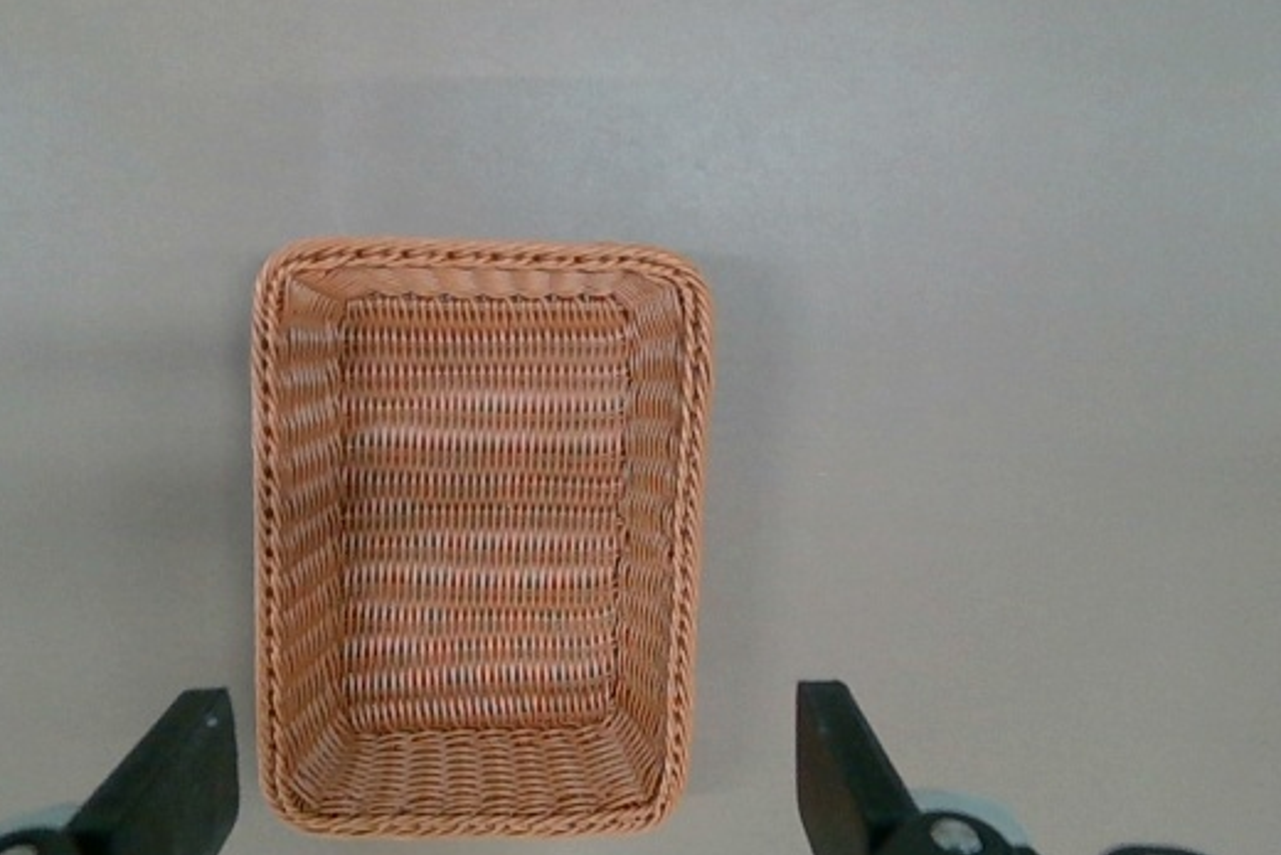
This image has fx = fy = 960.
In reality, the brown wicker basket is 0.243 m wide.
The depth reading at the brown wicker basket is 0.576 m.
